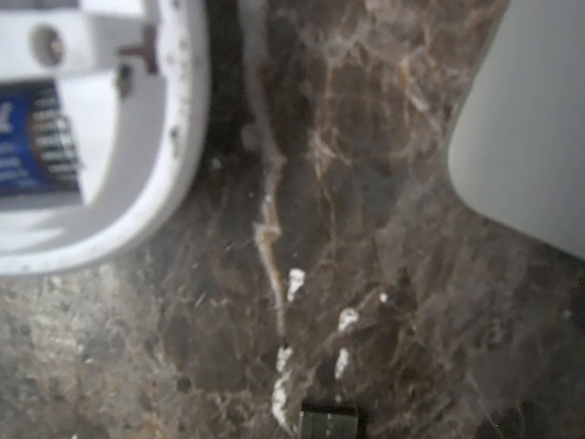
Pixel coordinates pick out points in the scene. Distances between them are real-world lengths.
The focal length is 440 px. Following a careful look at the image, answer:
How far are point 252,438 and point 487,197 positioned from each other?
68 mm

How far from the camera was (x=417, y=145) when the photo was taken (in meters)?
0.082

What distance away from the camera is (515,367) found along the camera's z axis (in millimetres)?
88

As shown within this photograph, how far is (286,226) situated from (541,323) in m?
0.055

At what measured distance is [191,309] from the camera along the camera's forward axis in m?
0.090

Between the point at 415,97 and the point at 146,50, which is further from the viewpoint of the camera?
the point at 415,97

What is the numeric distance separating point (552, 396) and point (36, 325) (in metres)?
0.109

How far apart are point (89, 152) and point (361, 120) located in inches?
1.84

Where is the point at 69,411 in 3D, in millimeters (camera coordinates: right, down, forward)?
(-48, 39, 96)

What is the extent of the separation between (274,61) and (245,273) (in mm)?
38

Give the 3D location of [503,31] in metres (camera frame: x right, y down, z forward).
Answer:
(0.034, -0.028, 0.069)

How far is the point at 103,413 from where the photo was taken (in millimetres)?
96

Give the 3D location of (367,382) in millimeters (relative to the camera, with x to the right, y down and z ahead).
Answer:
(16, 32, 91)

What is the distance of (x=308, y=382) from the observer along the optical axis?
0.301ft

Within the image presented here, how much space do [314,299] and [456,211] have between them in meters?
0.032

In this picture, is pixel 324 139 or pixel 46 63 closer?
pixel 46 63

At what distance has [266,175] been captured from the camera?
3.32 inches

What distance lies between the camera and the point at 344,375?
0.091 m

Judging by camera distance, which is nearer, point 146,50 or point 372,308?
point 146,50

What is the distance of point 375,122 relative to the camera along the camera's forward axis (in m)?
0.081

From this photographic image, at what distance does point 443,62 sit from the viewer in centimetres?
7.9
